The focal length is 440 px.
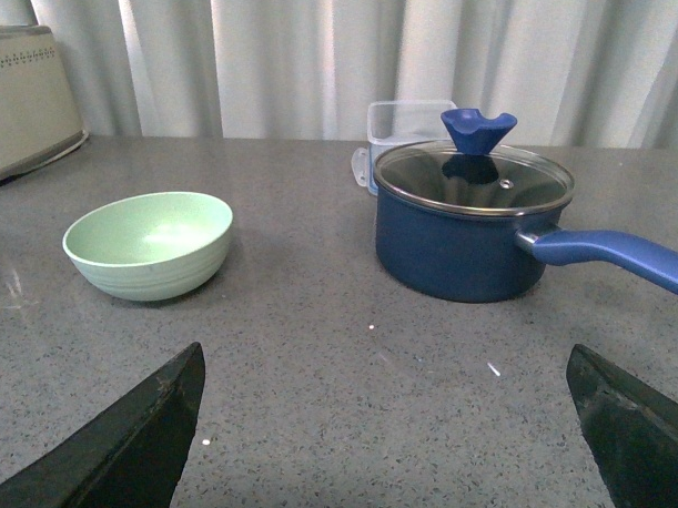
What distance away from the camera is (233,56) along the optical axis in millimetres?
721

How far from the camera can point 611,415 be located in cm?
8.5

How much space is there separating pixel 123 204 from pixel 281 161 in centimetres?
30.9

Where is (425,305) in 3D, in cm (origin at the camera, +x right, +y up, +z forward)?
(7.3, -4.4, 37.2)

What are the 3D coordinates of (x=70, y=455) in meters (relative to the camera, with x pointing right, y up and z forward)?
(-0.040, -0.030, 0.066)

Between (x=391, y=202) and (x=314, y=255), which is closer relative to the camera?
(x=391, y=202)

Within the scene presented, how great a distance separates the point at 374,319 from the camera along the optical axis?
1.170 feet

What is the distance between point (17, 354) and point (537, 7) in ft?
2.51

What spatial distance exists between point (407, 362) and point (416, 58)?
1.790ft

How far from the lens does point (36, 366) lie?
12.29 inches

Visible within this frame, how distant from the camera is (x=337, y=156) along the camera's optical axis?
27.86 inches

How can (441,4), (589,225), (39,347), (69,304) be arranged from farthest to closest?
(441,4) > (589,225) > (69,304) > (39,347)

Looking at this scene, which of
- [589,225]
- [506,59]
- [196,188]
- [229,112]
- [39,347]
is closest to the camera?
[39,347]

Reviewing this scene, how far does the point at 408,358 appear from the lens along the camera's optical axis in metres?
0.32

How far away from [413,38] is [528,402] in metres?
0.59

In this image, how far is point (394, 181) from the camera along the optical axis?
0.37 m

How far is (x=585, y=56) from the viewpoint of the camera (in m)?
0.69

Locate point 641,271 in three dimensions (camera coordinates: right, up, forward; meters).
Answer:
(0.179, -0.010, 0.258)

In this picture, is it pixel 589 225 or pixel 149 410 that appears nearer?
pixel 149 410

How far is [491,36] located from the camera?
0.68m

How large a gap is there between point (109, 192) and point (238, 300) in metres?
0.33

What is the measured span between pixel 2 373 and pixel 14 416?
0.05 m

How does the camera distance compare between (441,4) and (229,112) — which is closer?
(441,4)
